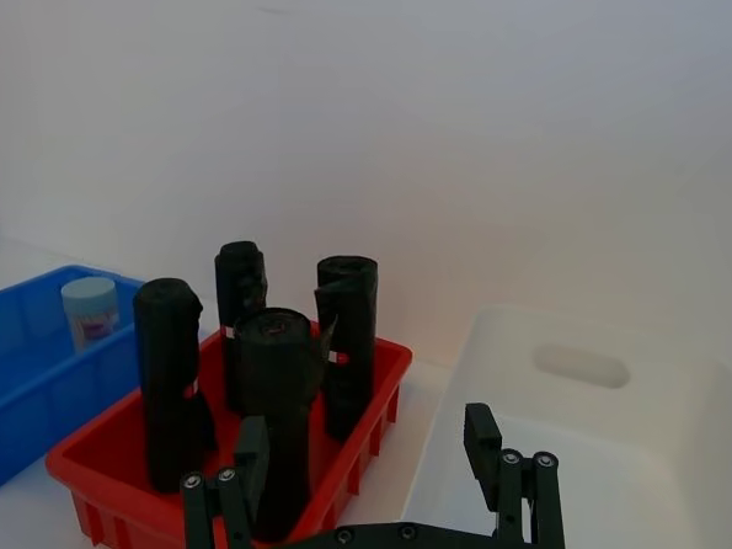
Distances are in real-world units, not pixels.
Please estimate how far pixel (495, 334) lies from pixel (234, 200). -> 13.3 inches
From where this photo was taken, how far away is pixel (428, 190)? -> 18.9 inches
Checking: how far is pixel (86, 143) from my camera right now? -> 25.0 inches
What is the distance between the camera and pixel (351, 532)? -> 4.4 inches
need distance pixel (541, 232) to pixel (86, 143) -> 23.0 inches
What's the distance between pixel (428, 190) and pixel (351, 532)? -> 15.8 inches
